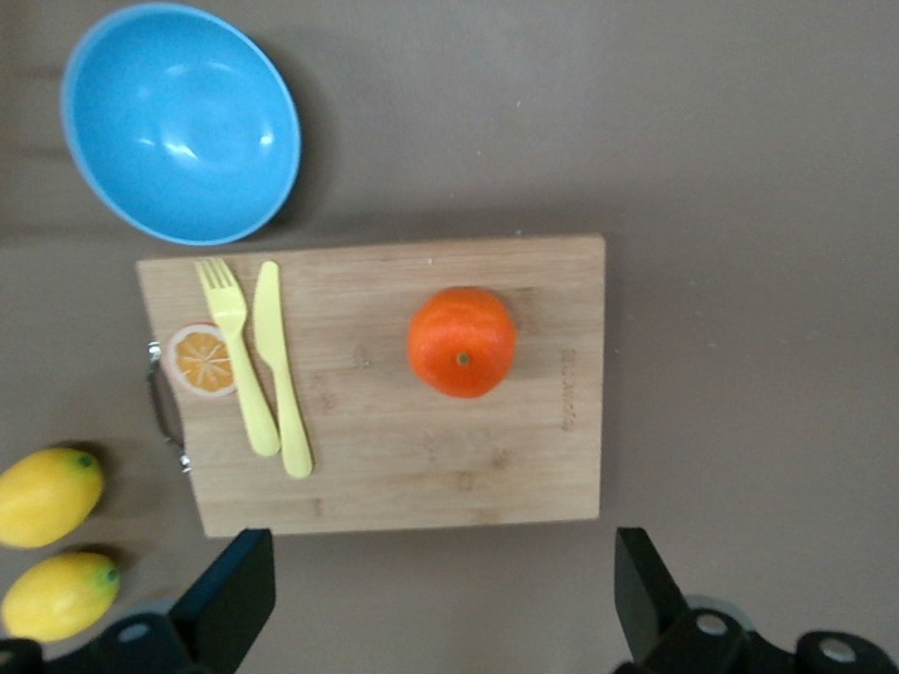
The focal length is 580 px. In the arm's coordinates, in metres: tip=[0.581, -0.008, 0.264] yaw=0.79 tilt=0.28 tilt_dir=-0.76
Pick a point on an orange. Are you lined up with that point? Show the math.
Orange: at (463, 334)
Going straight down, the gripper lands at: (464, 274)
Gap right in the image ≈ 0.001 m
Gap up in the image ≈ -0.021 m
Image right, in the arm's axes = (cos(yaw), sin(yaw)) = (cos(0.79), sin(0.79)) = (0.704, 0.710)
Image up, in the arm's axes = (-sin(yaw), cos(yaw)) = (-0.710, 0.704)
Move = gap right × image right + gap up × image up = 0.001 × (0.704, 0.710) + (-0.021) × (-0.710, 0.704) = (0.016, -0.014) m
Goal = tip + move = (0.581, -0.008) + (0.016, -0.014) = (0.597, -0.022) m
Length of the move = √(0.016² + (-0.014)²) = 0.021 m
Lined up (within 0.02 m)? 0.021 ≥ 0.02, so no
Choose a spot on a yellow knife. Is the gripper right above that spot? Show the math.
Yellow knife: at (266, 307)
Going straight down, the gripper lands at: (464, 274)
Gap right in the image ≈ -0.141 m
Gap up in the image ≈ -0.020 m
Image right, in the arm's axes = (cos(yaw), sin(yaw)) = (cos(0.79), sin(0.79)) = (0.704, 0.710)
Image up, in the arm's axes = (-sin(yaw), cos(yaw)) = (-0.710, 0.704)
Move = gap right × image right + gap up × image up = -0.141 × (0.704, 0.710) + (-0.020) × (-0.710, 0.704) = (-0.085, -0.114) m
Goal = tip + move = (0.581, -0.008) + (-0.085, -0.114) = (0.496, -0.122) m
Length of the move = √((-0.085)² + (-0.114)²) = 0.142 m
Lined up (within 0.02 m)? 0.142 ≥ 0.02, so no
